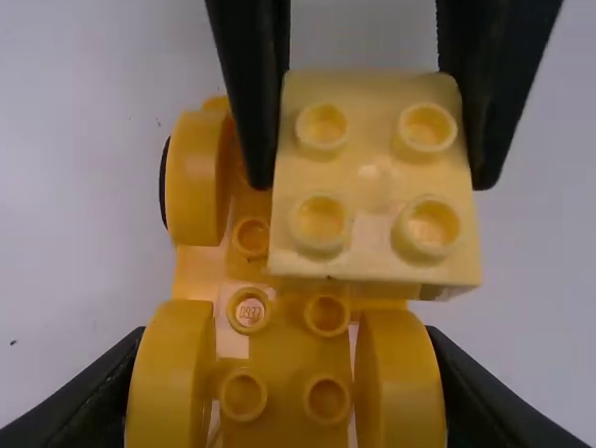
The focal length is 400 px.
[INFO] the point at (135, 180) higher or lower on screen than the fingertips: higher
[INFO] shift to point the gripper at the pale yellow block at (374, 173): 16 mm right / 48 mm up
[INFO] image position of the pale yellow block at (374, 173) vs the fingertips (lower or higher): higher
